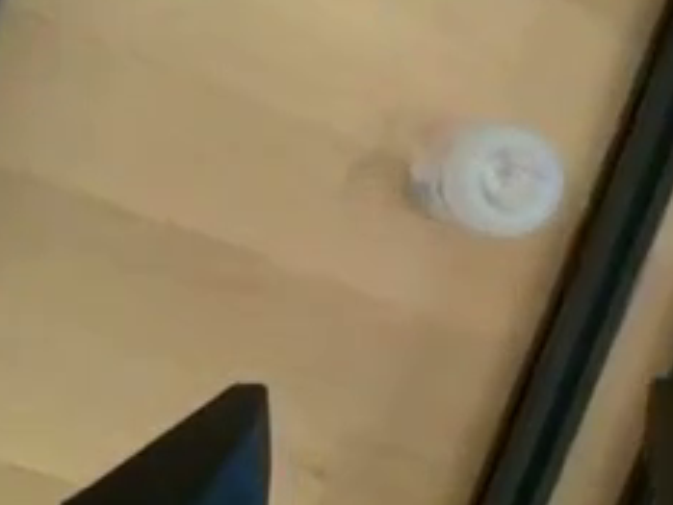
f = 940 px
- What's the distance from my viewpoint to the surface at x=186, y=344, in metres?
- 0.318 metres or so.
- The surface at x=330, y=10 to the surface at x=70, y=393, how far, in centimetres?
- My estimate is 15.4 centimetres.
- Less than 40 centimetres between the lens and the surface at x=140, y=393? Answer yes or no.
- yes
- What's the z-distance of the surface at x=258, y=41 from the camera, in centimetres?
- It's 30.8 centimetres away.
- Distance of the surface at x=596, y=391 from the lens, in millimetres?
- About 328 millimetres from the camera.
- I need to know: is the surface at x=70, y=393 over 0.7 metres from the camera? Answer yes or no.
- no
